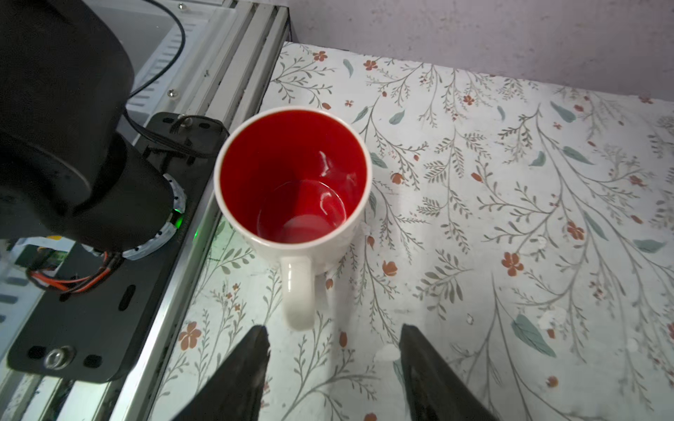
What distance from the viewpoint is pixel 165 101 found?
240 millimetres

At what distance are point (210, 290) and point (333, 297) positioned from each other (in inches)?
3.57

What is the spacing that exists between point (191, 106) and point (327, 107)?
0.458 ft

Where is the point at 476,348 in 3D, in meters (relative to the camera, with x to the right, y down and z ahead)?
(0.102, 0.097, 0.168)

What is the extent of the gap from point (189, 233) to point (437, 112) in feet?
0.89

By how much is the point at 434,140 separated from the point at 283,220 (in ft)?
0.57

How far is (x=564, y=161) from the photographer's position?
24.7cm

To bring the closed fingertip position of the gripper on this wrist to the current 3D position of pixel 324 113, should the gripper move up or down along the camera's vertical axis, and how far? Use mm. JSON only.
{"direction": "up", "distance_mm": 103}

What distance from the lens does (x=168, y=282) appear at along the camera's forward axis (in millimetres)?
170

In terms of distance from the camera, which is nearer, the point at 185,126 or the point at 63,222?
the point at 63,222

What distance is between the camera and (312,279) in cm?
11.7

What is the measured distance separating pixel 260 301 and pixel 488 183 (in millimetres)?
228

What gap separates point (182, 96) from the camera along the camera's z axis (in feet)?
0.81

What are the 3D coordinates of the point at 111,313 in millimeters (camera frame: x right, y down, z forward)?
(-145, 67, 153)

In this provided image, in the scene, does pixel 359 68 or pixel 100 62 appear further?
pixel 359 68

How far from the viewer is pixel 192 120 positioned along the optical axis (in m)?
0.22

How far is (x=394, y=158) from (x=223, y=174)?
0.16 meters

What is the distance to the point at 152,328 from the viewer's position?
6.19 inches

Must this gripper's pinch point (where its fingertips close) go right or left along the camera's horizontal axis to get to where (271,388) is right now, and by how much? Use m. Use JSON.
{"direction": "left", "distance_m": 0.039}

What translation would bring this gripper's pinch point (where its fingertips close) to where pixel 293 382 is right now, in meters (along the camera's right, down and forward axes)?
(-0.026, 0.058, 0.059)

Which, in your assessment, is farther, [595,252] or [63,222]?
[595,252]

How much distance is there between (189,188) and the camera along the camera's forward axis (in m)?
0.19

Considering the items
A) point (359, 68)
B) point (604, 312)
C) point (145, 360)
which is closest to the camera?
point (145, 360)

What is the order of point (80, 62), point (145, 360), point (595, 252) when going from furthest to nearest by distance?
point (595, 252) → point (145, 360) → point (80, 62)

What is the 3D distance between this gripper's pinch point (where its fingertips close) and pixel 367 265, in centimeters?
9.7

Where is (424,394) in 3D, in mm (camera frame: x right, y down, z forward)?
(28, 55, 73)

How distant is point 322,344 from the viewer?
163 mm
